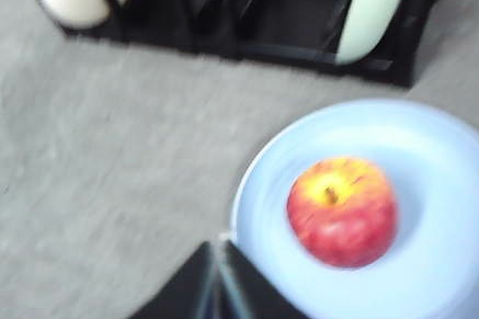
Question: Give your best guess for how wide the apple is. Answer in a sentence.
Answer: A gripper closing on the apple needs an opening of about 2.7 in.

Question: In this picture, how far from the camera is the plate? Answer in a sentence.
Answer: The z-distance from the camera to the plate is 13.5 in.

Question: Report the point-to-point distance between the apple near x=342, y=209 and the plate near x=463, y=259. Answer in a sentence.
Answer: A straight line from the apple to the plate would be 4.0 in long.

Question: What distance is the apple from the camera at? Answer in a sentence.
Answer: Relative to the camera, the apple sits at a depth of 12.3 in.

